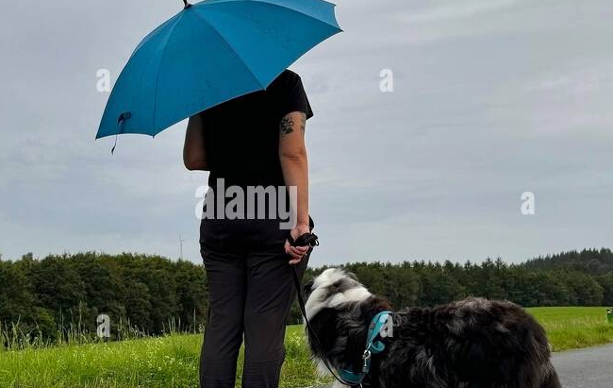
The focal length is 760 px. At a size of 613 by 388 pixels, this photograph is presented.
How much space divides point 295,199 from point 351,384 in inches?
53.6

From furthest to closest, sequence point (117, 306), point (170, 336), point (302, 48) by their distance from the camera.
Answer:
point (117, 306), point (170, 336), point (302, 48)

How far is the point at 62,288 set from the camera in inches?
2840

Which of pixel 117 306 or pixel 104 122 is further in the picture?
pixel 117 306

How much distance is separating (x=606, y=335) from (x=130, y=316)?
58944mm

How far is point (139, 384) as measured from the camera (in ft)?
26.3

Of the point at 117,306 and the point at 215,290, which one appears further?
the point at 117,306

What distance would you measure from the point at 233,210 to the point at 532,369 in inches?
81.8

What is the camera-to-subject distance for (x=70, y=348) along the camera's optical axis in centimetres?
1011

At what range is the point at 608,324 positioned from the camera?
2974 cm

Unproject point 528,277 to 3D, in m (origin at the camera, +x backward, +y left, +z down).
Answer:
(-57.75, -16.36, 6.20)

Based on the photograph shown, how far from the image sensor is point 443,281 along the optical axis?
174ft

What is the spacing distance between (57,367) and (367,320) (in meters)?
4.33

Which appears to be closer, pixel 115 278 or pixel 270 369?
pixel 270 369

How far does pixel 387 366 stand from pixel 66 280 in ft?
236

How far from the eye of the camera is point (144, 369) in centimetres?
845

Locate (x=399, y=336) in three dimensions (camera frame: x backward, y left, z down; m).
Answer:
(-5.00, -0.60, 0.93)

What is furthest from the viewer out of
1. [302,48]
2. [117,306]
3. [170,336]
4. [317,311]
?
[117,306]

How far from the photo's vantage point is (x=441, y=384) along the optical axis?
483 centimetres

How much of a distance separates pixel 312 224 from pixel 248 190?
0.46 m

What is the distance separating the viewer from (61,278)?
72.4 metres

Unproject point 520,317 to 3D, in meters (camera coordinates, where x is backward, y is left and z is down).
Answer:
(-4.91, -1.34, 0.78)

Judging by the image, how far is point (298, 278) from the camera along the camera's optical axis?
4755 millimetres
